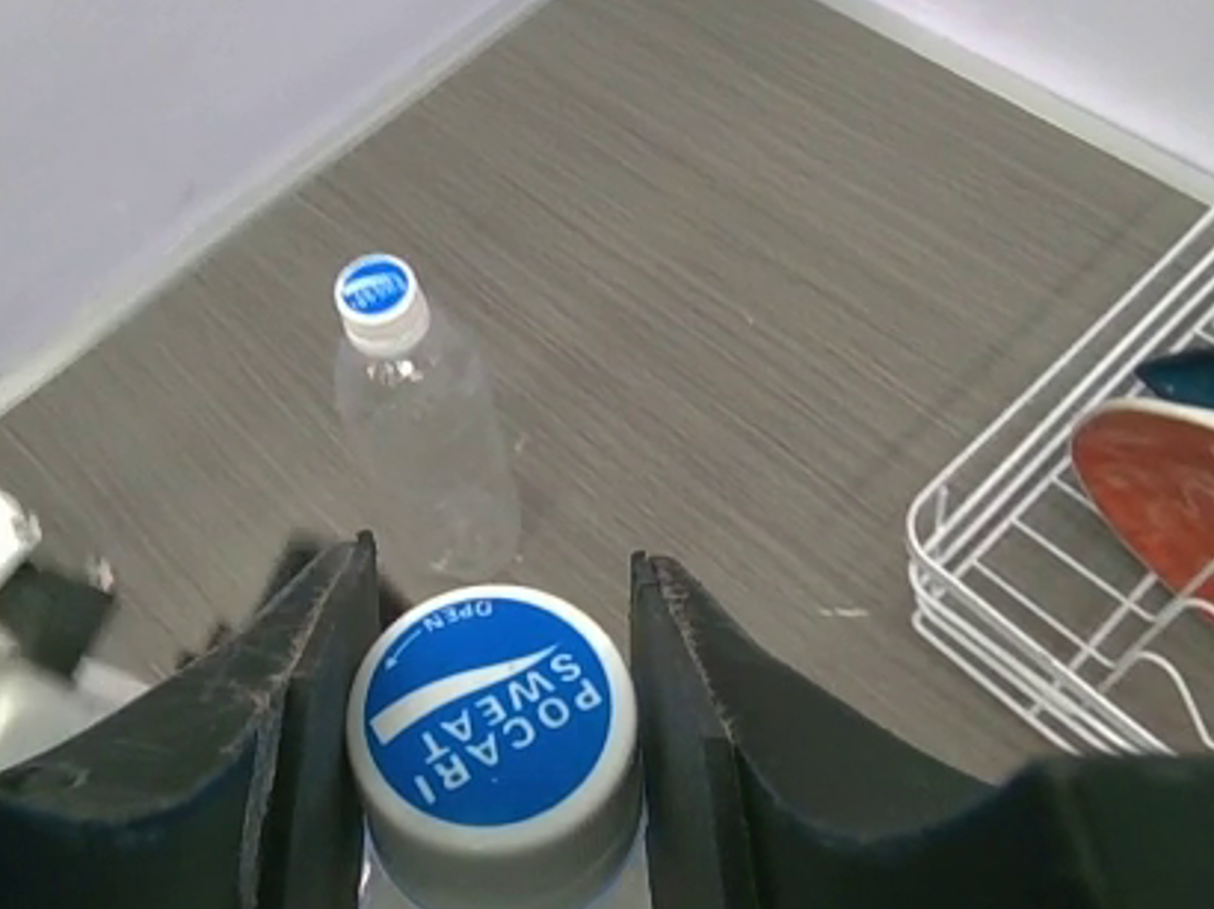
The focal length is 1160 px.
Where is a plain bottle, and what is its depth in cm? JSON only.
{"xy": [418, 416], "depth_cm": 45.2}
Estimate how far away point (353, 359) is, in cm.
43.3
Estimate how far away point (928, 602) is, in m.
0.516
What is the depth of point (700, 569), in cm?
56.8
